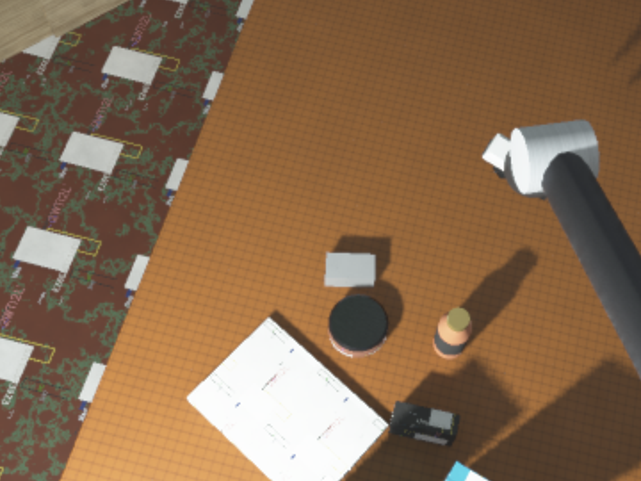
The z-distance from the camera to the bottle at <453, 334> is four feet.
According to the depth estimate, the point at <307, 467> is four feet from the camera.
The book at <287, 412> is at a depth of four feet.
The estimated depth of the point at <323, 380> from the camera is four feet.
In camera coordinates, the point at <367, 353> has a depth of four feet.
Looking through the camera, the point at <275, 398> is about four feet away.
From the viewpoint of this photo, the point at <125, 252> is seven feet away.
